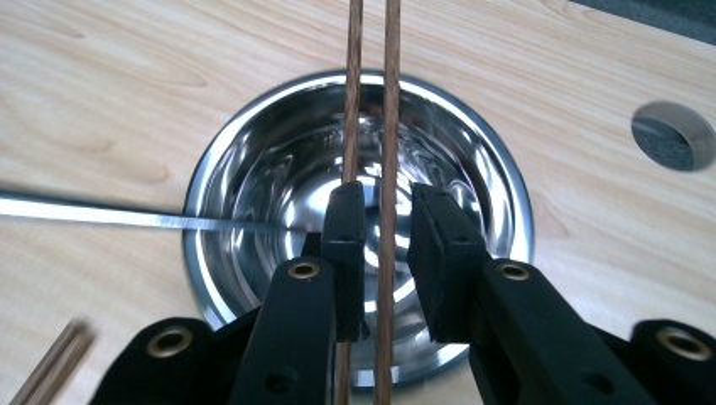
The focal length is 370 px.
Quick one: point (x=227, y=245) nearer the lens than the flat metal handle located at (x=85, y=211)?
=> yes
How far away from the viewer does point (x=205, y=183) sit?
=> 150 millimetres
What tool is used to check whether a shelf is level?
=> A spirit level
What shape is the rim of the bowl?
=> Round
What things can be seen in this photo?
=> There is a shiny metal bowl, a utensil with a metal handle, some thin brown sticks, a black gripper and a light wood-grain tabletop with a hole in it.
Measure the straight-line distance from point (x=92, y=304) to the steel bowl located at (x=211, y=169).
=> 100 millimetres
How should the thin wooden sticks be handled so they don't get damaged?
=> Grip them gently and avoid bending them, since thin wood can snap.
